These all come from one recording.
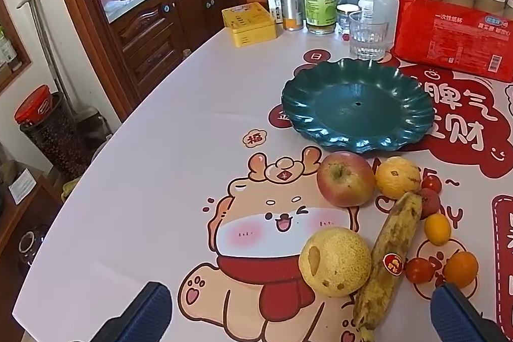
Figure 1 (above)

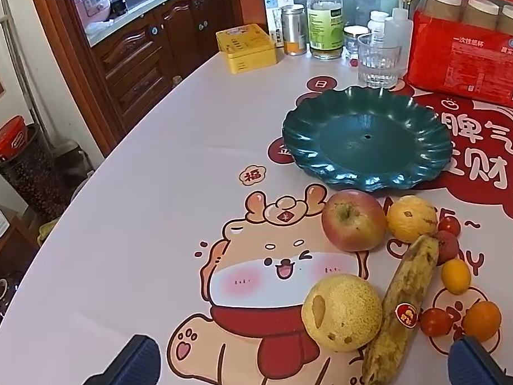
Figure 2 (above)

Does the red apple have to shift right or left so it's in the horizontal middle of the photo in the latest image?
left
